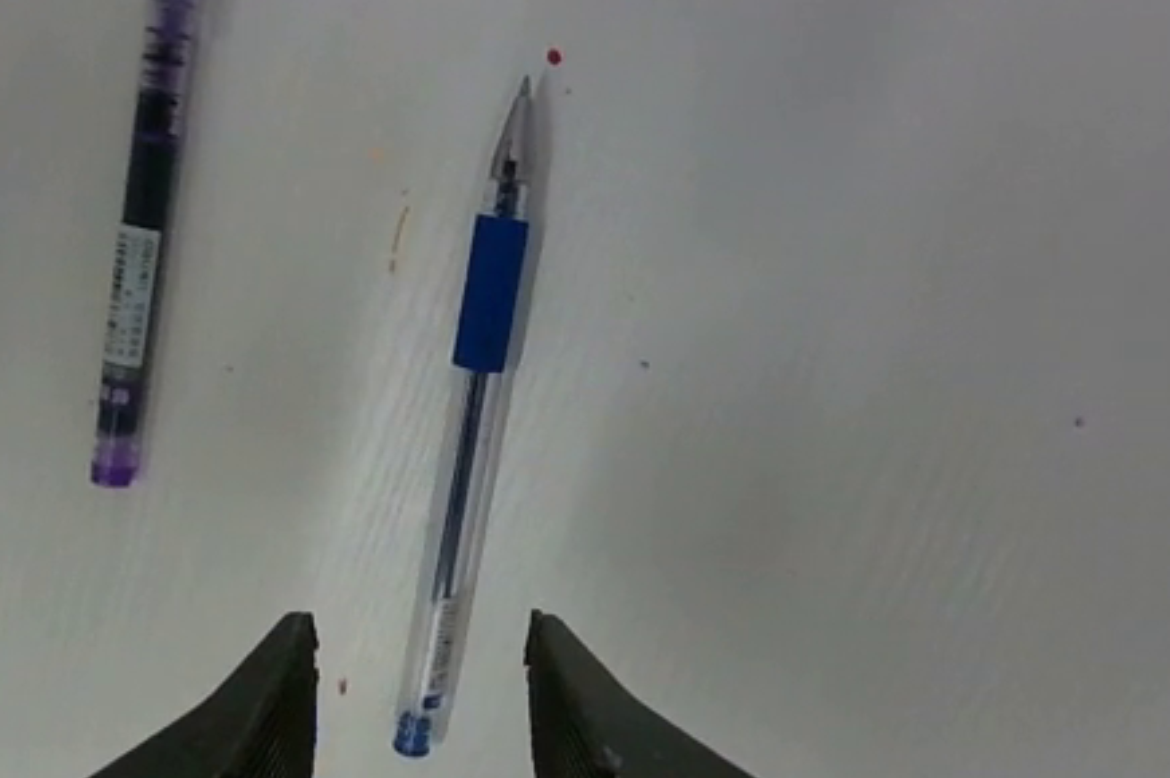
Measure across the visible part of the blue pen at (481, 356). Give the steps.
Physical size ≈ 14.0 cm
Edges: (420, 755), (525, 79)
Size in pixels = √((525 - 420)² + (755 - 79)²) = 684 px
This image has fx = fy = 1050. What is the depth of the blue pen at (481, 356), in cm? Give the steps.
Distance = focal length × physical size / size in pixels = 1050 × 14.0 / 684 = 21.5 cm
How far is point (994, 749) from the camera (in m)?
0.194
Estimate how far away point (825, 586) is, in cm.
19.8
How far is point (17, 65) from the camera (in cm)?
23.1
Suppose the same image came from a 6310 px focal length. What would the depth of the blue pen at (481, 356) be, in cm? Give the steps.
Distance = focal length × physical size / size in pixels = 6310 × 14.0 / 684 = 129.2 cm
